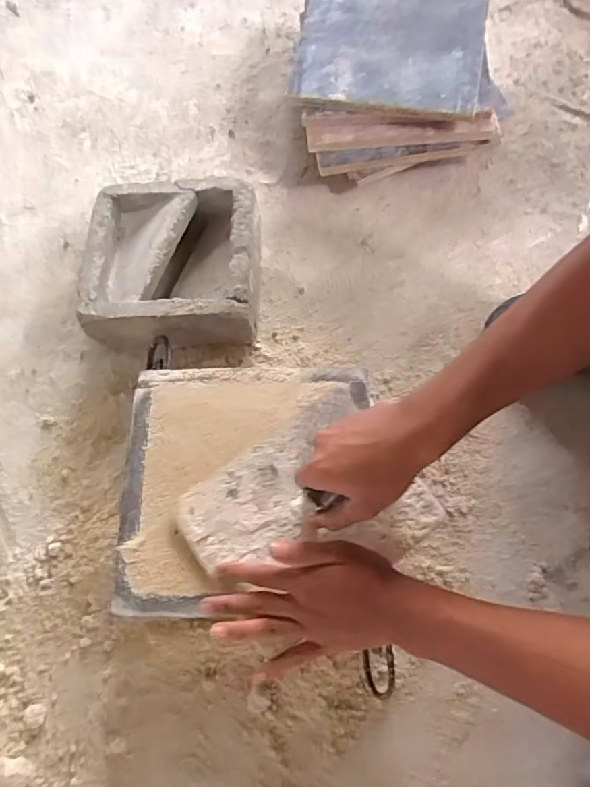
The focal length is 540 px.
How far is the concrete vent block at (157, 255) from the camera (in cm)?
68.1
